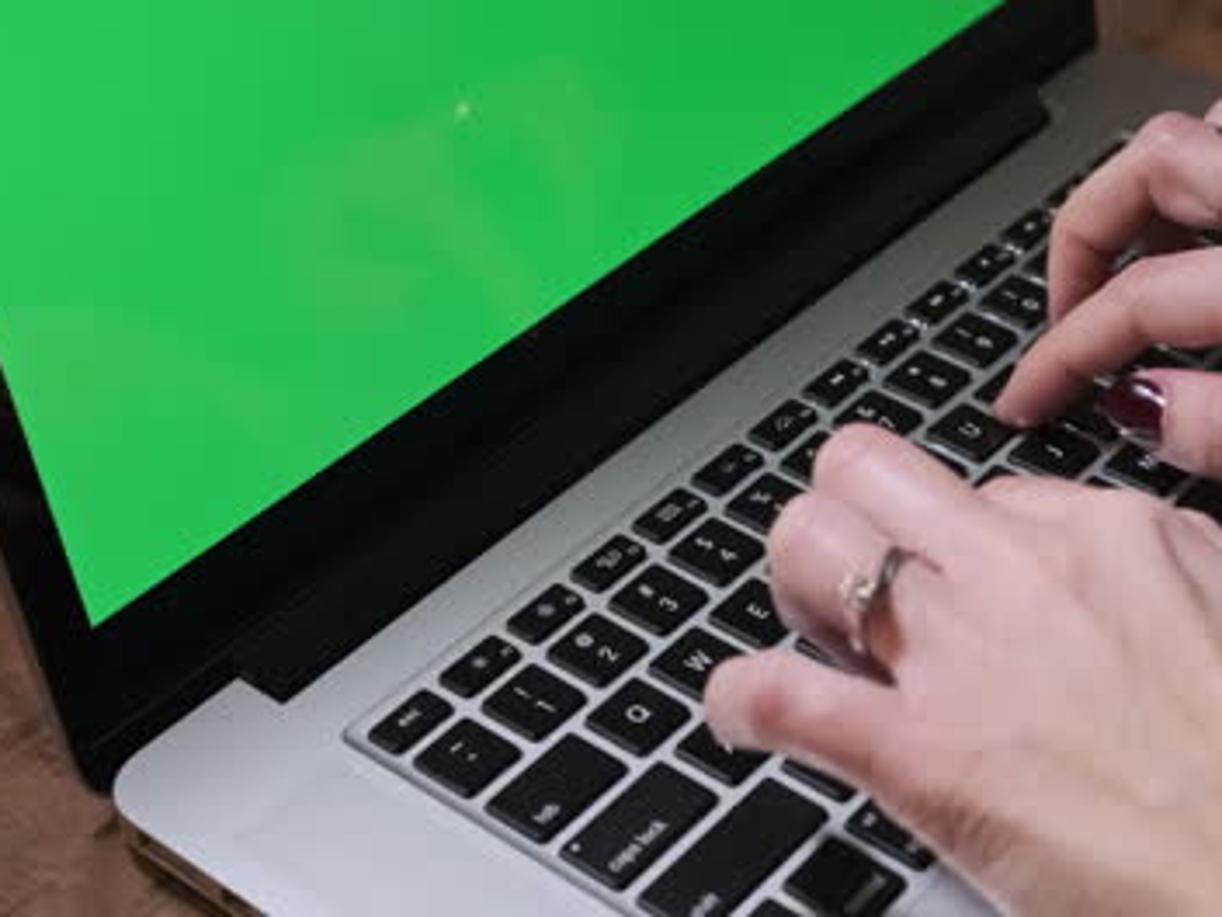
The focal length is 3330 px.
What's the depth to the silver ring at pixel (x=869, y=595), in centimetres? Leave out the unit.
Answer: 55.6
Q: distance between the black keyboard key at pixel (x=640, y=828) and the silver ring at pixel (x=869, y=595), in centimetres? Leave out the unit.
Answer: 5.9
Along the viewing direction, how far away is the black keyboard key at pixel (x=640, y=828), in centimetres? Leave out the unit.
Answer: 57.4
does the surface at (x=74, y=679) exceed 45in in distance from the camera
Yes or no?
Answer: No.
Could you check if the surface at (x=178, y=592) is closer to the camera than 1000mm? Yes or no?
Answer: Yes.
